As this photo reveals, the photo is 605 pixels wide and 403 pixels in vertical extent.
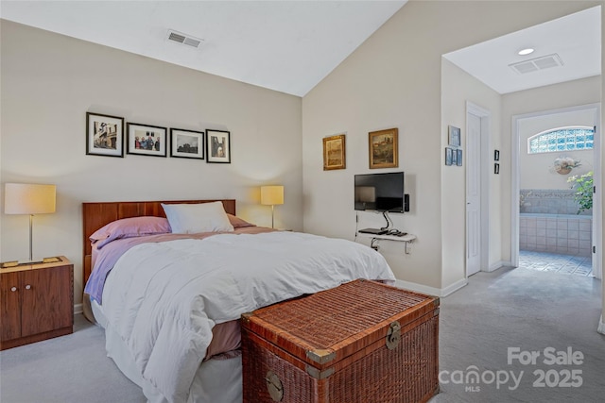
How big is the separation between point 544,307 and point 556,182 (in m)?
4.40

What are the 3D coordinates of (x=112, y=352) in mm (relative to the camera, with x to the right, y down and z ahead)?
(-1295, 1033, 2240)

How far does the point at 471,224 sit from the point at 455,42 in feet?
7.51

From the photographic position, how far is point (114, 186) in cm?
346

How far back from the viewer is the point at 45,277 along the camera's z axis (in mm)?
2596

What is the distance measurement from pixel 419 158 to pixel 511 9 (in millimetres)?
1606

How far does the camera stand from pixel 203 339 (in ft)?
4.82

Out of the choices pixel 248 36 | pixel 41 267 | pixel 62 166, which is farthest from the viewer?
pixel 248 36

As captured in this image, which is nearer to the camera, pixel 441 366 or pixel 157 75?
pixel 441 366

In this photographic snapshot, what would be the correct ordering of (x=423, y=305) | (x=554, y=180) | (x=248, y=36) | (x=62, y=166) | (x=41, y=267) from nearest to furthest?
1. (x=423, y=305)
2. (x=41, y=267)
3. (x=62, y=166)
4. (x=248, y=36)
5. (x=554, y=180)

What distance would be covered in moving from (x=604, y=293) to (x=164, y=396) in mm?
3202

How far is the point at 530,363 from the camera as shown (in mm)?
2193

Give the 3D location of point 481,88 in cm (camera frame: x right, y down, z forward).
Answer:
(241, -152, 440)

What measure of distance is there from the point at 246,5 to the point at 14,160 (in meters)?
2.59

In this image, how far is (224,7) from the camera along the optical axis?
10.6 ft

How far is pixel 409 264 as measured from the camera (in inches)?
152

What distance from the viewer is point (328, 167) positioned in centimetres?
479

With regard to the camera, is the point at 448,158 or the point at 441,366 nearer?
the point at 441,366

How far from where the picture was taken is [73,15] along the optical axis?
2977 mm

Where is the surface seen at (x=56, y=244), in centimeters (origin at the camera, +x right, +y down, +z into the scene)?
(-235, 41, 313)

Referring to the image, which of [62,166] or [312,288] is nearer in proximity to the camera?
[312,288]

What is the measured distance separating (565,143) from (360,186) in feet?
16.3

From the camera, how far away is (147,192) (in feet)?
12.1
